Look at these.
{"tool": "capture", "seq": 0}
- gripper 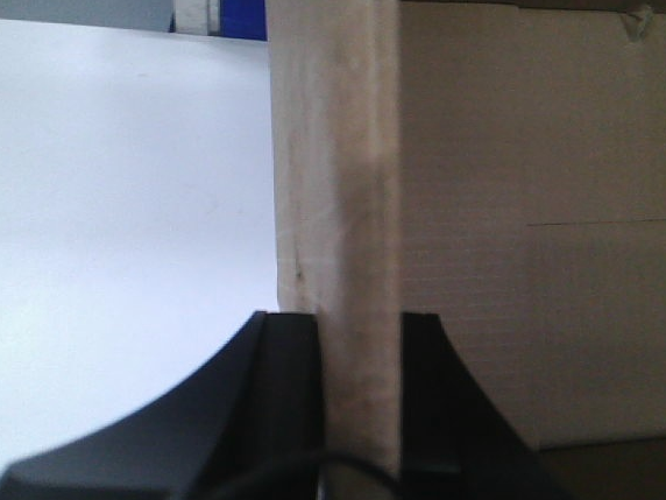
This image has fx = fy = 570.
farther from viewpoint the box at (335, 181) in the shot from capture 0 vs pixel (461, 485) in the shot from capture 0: box at (335, 181) in the shot from capture 0
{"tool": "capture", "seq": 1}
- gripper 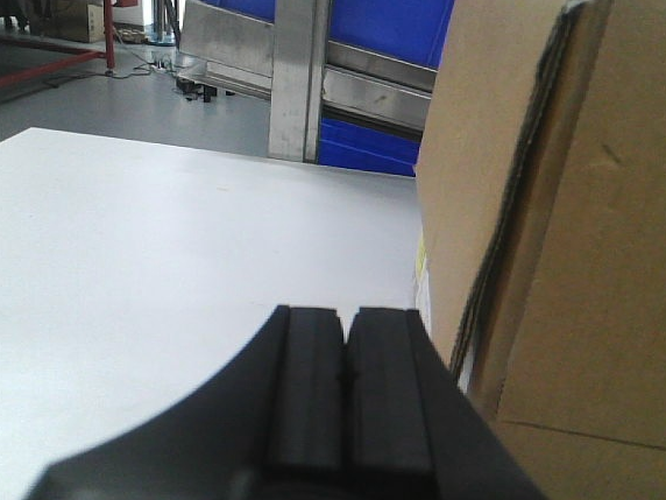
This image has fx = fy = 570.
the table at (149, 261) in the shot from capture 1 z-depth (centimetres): 48.2
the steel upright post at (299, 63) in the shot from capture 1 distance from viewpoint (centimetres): 67.9
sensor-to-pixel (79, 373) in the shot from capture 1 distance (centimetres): 35.8
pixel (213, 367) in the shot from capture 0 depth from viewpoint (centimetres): 9.1
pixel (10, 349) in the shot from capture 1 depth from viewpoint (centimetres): 37.0
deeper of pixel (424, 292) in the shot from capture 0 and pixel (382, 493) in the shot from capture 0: pixel (424, 292) in the shot from capture 0
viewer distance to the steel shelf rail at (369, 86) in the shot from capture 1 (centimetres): 70.5
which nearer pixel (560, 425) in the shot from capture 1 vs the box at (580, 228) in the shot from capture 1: box at (580, 228) in the shot from capture 1
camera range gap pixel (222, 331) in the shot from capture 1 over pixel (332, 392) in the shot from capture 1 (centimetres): 32.5
